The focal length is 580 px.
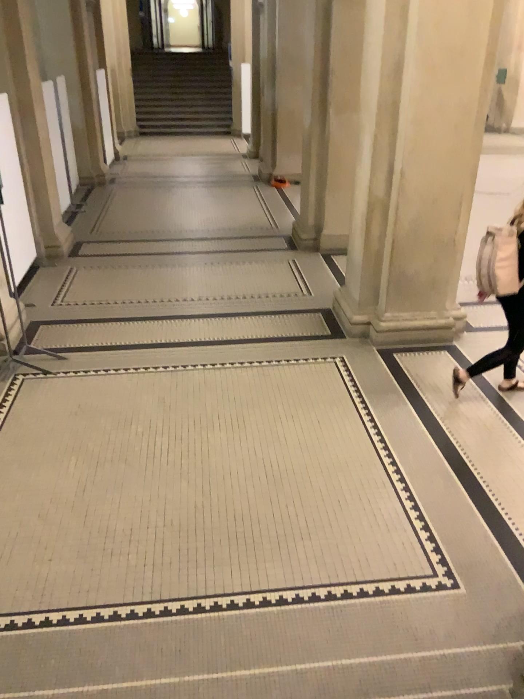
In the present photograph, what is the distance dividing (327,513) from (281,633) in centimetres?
82

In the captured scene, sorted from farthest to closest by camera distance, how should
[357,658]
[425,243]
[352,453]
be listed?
[425,243] → [352,453] → [357,658]

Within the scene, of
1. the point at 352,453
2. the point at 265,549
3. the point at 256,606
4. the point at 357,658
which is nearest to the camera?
the point at 357,658

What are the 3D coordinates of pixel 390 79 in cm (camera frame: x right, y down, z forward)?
(98, -200, 441)

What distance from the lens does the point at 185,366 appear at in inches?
188

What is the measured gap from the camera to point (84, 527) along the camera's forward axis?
322 cm

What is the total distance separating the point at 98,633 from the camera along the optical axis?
2.64 m

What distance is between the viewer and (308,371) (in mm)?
4762

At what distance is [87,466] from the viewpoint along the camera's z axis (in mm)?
3697

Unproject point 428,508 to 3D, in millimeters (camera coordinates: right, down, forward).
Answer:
(969, 959, 3354)

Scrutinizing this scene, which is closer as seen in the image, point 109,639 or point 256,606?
point 109,639

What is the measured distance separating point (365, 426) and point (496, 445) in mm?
857

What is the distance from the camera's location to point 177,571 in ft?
9.69

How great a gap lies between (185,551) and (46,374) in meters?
2.22

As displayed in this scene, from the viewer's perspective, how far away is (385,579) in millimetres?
2916

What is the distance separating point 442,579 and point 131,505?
175 cm

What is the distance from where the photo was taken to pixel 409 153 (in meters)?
4.59

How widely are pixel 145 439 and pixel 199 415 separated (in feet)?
1.47

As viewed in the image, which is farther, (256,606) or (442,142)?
(442,142)

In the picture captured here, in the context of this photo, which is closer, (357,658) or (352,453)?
(357,658)

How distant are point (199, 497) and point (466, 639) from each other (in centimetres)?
160

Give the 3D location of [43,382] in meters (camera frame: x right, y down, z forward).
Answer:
(-1.71, 0.32, 4.55)

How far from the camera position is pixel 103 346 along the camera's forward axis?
16.1 ft
